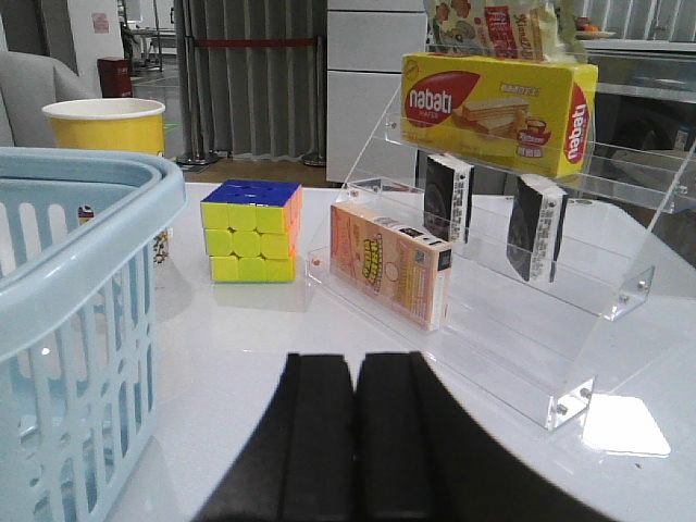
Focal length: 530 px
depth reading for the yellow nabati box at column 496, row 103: 481 millimeters.
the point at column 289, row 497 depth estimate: 76 millimeters.
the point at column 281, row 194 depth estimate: 582 millimeters.
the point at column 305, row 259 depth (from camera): 648 millimeters.
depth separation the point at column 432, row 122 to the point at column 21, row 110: 956 millimeters.
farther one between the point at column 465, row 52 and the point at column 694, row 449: The point at column 465, row 52.
